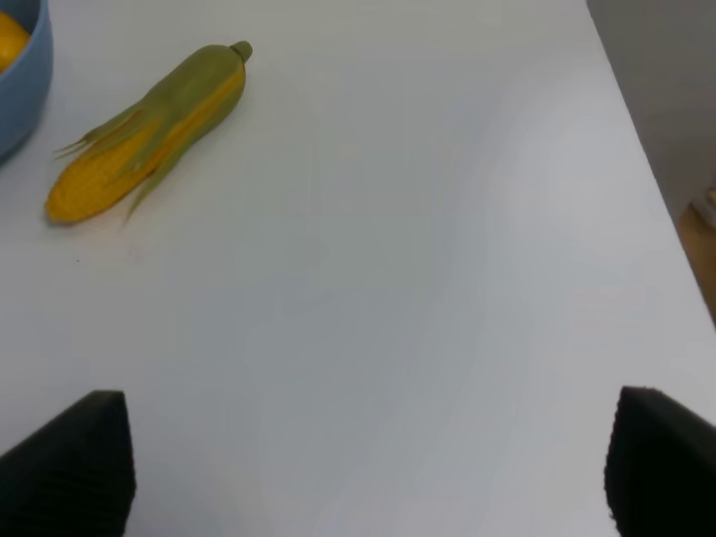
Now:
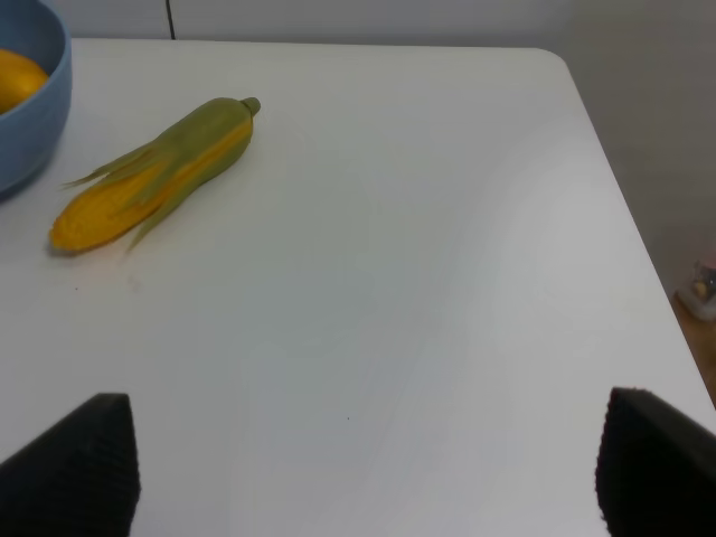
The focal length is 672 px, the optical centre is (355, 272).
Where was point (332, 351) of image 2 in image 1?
[339, 316]
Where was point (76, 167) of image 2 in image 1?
[66, 126]
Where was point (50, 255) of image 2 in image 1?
[48, 225]
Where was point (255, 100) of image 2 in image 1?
[246, 44]
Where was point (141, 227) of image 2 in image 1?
[138, 191]
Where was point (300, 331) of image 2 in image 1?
[305, 296]
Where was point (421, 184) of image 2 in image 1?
[424, 128]
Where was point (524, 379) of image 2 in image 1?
[531, 337]
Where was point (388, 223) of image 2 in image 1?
[391, 174]
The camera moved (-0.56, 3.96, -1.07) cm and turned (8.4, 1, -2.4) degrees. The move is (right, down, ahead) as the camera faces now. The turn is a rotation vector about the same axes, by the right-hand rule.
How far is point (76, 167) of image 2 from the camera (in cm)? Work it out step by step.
Same point in image 1: (66, 126)
Lens distortion: small
Corrected for the turn = (66, 126) rotated by (-8.4, -1, 2.4) degrees = (63, 214)
Shift in y = 214 - 167 = 47 px
Pixels from centre = 214 - 272 = -58 px
Depth = (focal length × move down - pixels from centre × move ahead) / shift = (672 × 3.96 - (-58) × (-1.07)) / 47 = (2661.12 - 62.06) / 47 = 2599.06 / 47 = 55.3 cm
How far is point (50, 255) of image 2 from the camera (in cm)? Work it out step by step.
Same point in image 1: (48, 225)
Lens distortion: small
Corrected for the turn = (48, 225) rotated by (-8.4, -1, 2.4) degrees = (34, 311)
Shift in y = 311 - 255 = 56 px
Pixels from centre = 311 - 272 = 39 px
Depth = (focal length × move down - pixels from centre × move ahead) / shift = (672 × 3.96 - 39 × (-1.07)) / 56 = (2661.12 - (-41.73)) / 56 = 2702.85 / 56 = 48.3 cm
